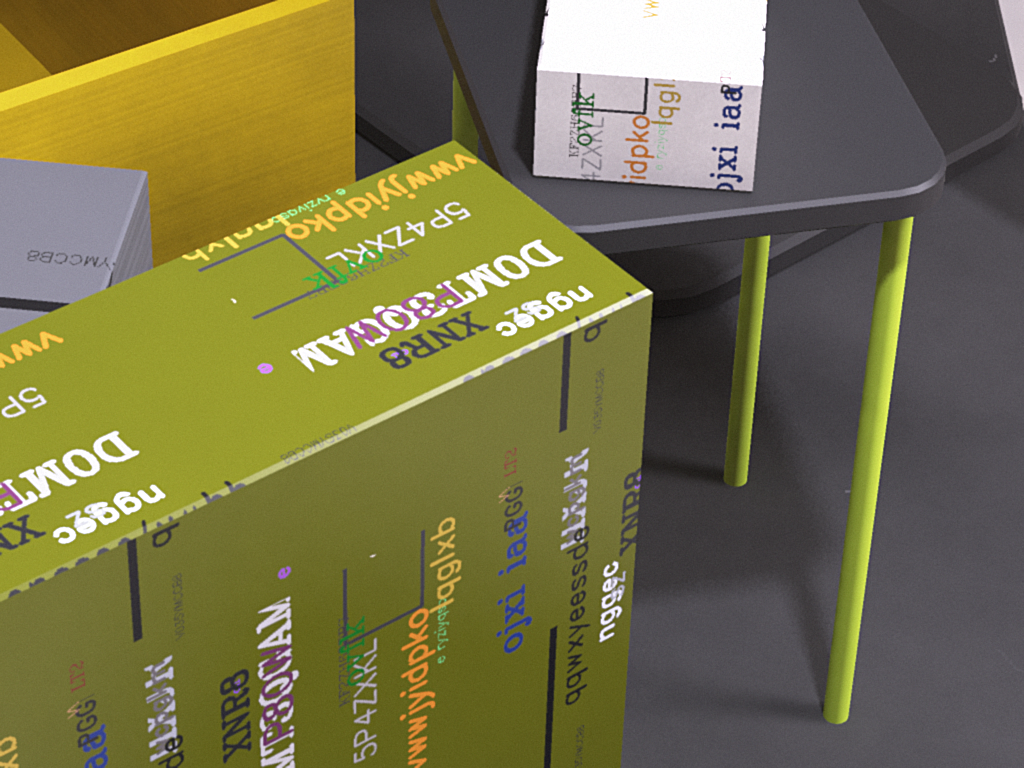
**Need depth of point (838, 355) from the camera. [centimeters] A rough figure will do.**
~90 centimetres

**How much distance separates the camera from point (522, 694)? [centimeters] A rough figure will do.**
~63 centimetres

**From where this photo was taken, how far away is point (93, 303)? [centimeters] A rough figure will do.**
~58 centimetres

